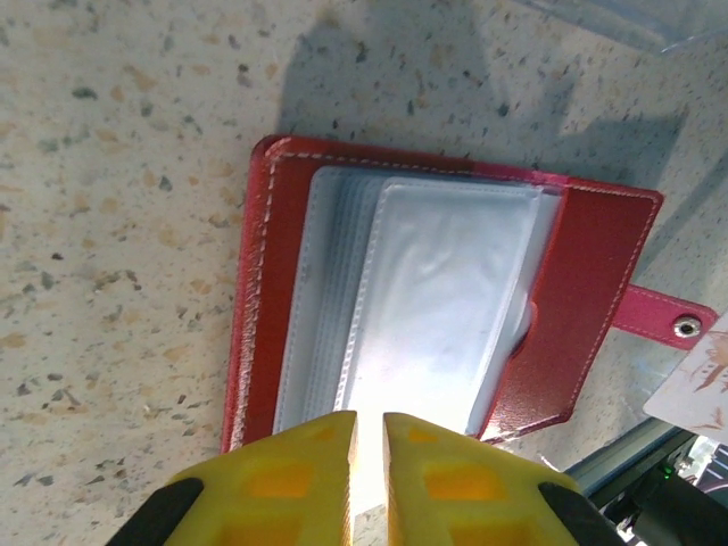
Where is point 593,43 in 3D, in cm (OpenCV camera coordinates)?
(6.4, -6.4, 12.3)

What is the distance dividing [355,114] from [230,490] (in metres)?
0.071

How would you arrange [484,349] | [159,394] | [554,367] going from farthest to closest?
[554,367]
[484,349]
[159,394]

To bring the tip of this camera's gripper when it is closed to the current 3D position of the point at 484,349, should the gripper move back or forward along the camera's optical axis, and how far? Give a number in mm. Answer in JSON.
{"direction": "forward", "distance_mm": 36}

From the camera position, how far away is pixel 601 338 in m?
0.181

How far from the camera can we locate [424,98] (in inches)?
3.87

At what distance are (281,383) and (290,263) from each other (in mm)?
28

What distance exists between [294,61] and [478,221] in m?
0.054

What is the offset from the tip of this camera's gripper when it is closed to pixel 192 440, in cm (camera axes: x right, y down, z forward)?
(-4.0, 0.4, 0.6)

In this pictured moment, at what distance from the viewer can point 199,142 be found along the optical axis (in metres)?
0.075

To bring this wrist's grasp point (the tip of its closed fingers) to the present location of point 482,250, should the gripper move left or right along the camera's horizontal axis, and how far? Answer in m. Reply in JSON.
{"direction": "right", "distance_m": 0.028}

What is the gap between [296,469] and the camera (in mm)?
69

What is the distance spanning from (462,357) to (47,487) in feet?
0.323

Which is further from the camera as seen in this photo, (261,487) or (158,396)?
(158,396)

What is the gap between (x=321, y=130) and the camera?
87 mm

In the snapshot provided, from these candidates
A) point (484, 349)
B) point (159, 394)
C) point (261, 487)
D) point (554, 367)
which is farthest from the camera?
point (554, 367)

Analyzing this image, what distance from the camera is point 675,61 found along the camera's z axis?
0.496ft

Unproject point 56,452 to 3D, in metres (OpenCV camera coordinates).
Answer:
(-0.058, 0.034, 0.083)

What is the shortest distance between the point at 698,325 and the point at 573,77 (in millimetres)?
122

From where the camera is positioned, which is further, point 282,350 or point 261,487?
point 282,350

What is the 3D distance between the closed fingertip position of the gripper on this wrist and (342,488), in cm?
3.2

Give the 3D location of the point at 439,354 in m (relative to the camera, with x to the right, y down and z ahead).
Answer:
(0.020, 0.022, 0.117)

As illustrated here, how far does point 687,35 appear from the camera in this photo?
14.8 cm

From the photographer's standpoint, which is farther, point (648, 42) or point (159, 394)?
point (648, 42)

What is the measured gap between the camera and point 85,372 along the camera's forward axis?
0.080m

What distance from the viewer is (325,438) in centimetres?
7.7

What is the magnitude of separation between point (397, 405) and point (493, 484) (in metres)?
0.052
